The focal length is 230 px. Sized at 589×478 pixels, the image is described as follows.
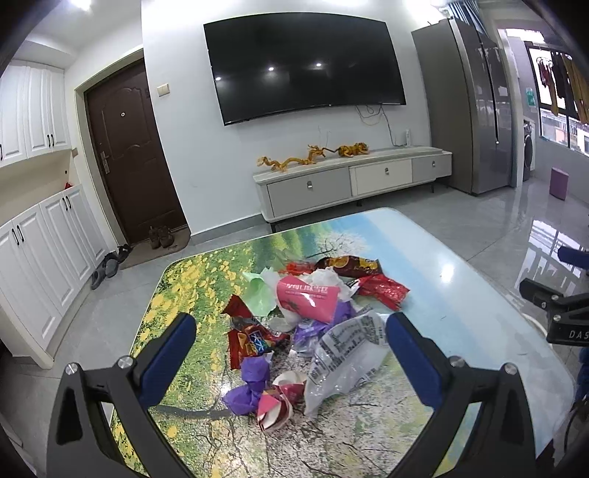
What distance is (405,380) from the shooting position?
19.2 centimetres

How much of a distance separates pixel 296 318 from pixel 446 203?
1929mm

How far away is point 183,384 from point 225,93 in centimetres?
165.9

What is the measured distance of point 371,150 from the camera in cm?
177.0

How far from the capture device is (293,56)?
1.235 m

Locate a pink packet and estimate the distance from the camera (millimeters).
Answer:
(307,297), 261 millimeters

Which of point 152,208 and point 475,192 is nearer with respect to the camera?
point 475,192

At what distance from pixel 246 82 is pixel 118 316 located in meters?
1.818

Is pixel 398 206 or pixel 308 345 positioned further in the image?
pixel 398 206

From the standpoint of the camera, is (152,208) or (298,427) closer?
(298,427)

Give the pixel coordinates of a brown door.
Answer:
[128, 154]

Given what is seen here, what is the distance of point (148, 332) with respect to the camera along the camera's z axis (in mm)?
326

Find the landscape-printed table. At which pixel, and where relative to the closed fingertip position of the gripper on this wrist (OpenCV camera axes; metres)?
(460, 294), offset (0.256, 0.035, 0.137)

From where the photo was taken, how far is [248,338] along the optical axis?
0.247m

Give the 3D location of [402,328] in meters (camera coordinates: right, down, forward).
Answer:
(0.049, 0.035, 0.087)

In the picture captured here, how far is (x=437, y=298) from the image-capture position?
0.275 meters

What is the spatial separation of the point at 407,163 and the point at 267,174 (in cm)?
116.4

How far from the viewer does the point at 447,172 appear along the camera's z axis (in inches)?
69.46

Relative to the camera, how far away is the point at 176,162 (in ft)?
4.825

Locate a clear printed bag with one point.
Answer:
[346, 352]

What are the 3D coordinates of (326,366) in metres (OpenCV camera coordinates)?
(0.035, 0.117, 0.200)
